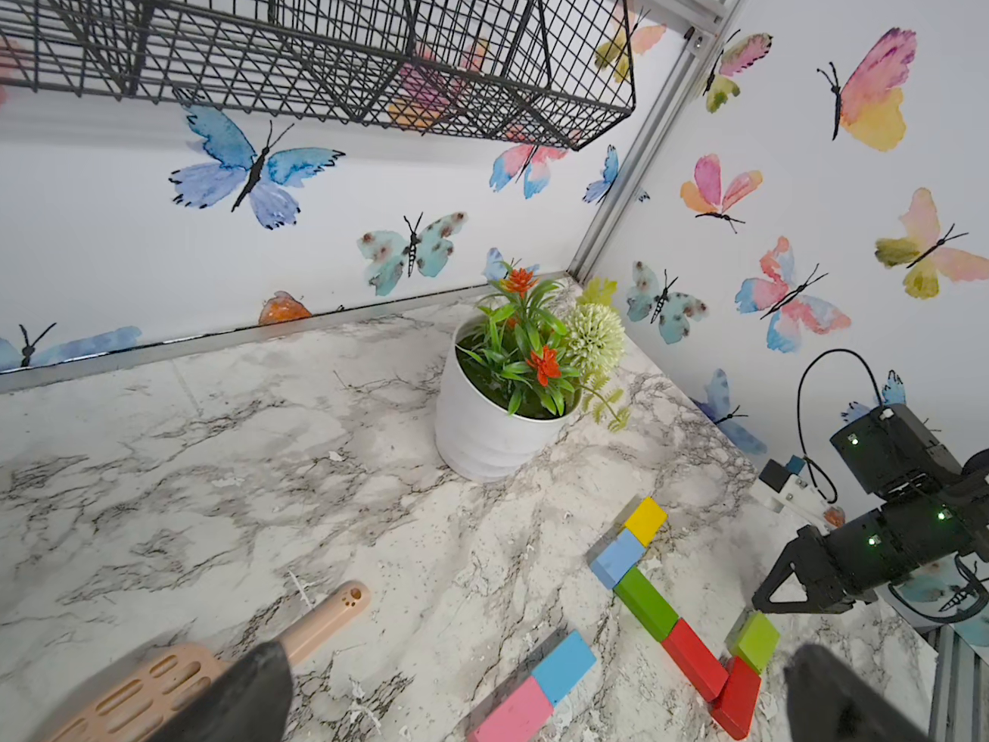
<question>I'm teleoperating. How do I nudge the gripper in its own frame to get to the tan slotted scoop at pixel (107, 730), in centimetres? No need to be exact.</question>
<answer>The hand-frame displacement from the fingertips to the tan slotted scoop at pixel (107, 730) is 22 cm to the left, 19 cm down and 10 cm forward.</answer>
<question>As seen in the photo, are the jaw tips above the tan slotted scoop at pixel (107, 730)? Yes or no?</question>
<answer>Yes.</answer>
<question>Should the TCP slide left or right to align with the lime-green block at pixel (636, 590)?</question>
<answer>Right, I think.</answer>
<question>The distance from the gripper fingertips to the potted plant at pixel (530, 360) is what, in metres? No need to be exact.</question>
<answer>Roughly 0.32 m.</answer>
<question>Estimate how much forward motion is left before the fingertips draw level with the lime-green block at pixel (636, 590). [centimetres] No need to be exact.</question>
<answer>The lime-green block at pixel (636, 590) is 28 cm ahead.</answer>
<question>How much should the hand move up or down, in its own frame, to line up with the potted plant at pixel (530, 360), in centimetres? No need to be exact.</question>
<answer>For the arm to point straight at the potted plant at pixel (530, 360), its up/down shift in the gripper's own frame is 9 cm down.</answer>
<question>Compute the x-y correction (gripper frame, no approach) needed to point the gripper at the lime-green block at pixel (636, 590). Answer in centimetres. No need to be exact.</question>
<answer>Aligning the claw with the lime-green block at pixel (636, 590) in the end effector's frame takes 10 cm to the right and 30 cm down.</answer>
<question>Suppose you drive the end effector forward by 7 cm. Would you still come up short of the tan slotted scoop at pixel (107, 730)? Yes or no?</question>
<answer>Yes</answer>
